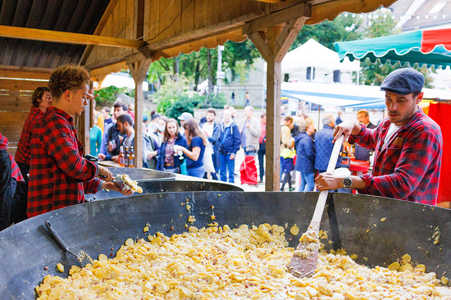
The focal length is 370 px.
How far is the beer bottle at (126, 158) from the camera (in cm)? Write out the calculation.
Edge pixels: (126, 146), (127, 167)
Physical size: about 32.4 cm
Size in the image = sqrt((127 - 126)^2 + (167 - 146)^2) = 21 px
Distance = focal length * physical size / size in the image = 370 * 32.4 / 21 = 570.9 cm
